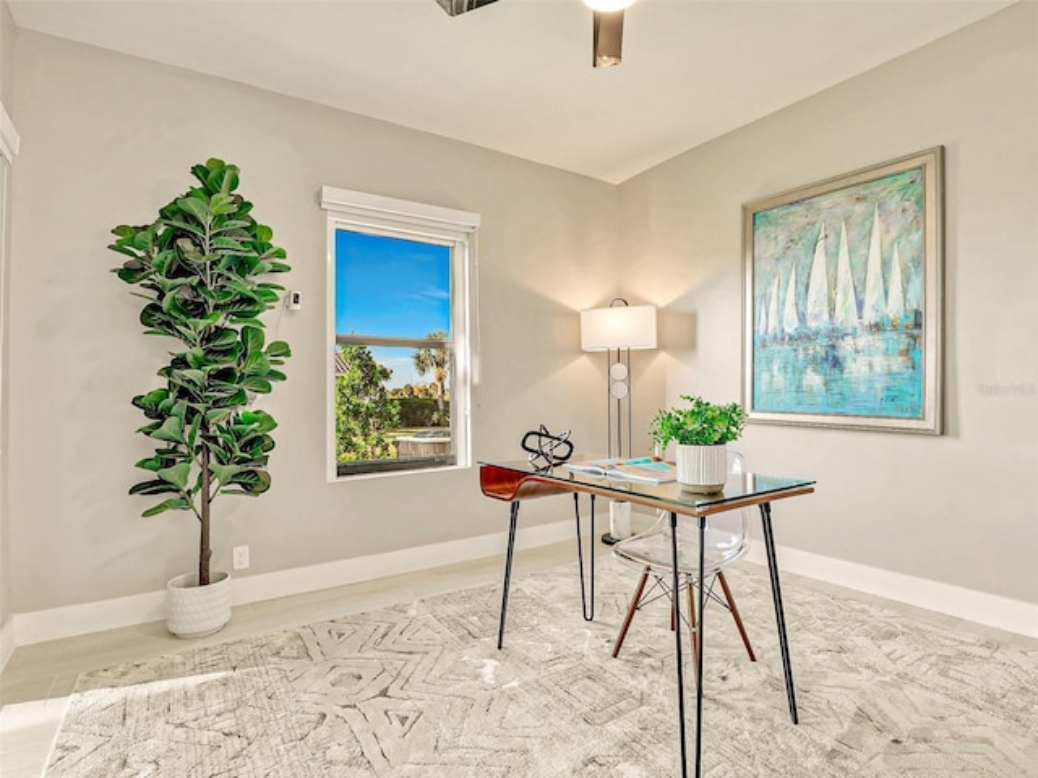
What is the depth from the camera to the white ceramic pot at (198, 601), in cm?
269.3
